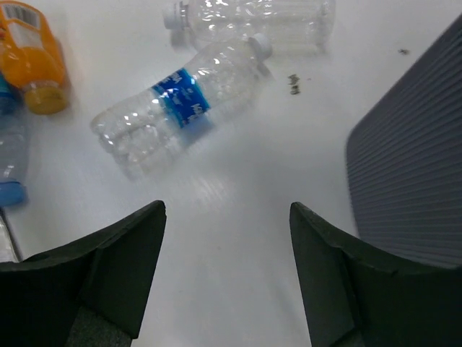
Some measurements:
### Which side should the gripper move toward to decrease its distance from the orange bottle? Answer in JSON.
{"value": "left"}

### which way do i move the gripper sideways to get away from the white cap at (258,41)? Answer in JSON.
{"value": "left"}

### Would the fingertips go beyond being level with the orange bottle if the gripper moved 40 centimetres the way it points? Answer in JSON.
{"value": true}

